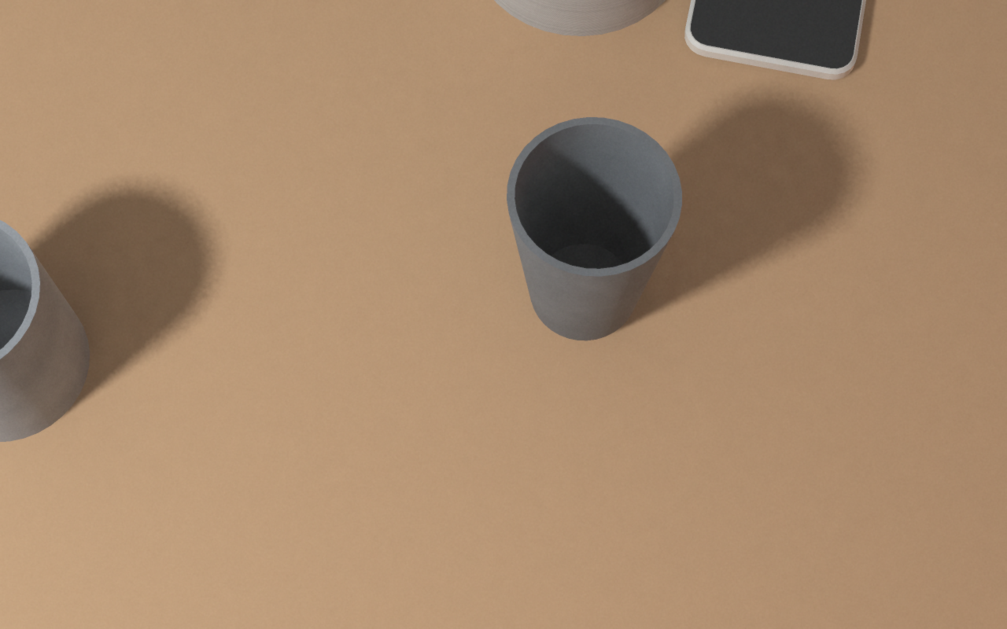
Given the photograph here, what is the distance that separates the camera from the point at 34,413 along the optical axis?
66.2cm

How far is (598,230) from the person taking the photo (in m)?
0.693

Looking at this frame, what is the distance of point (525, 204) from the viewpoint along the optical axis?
640mm

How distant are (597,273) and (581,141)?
0.061m

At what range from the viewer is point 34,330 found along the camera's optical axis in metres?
0.618

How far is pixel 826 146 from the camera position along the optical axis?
726 millimetres

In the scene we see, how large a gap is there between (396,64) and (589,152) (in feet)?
0.455

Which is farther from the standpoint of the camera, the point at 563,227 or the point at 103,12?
the point at 103,12

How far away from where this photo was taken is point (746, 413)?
0.682 metres

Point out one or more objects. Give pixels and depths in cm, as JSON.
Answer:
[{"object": "cup", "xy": [591, 222], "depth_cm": 68.8}]

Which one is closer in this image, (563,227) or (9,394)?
(9,394)

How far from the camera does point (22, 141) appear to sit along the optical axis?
728 mm

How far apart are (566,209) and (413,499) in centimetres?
13.4

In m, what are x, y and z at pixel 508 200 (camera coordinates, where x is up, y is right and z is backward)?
(0.043, 0.002, -0.612)

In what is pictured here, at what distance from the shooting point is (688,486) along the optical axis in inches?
26.41

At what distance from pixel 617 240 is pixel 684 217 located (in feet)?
0.128

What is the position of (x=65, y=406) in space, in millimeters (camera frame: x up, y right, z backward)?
(-38, -181, -679)

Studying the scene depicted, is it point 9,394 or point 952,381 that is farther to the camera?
point 952,381
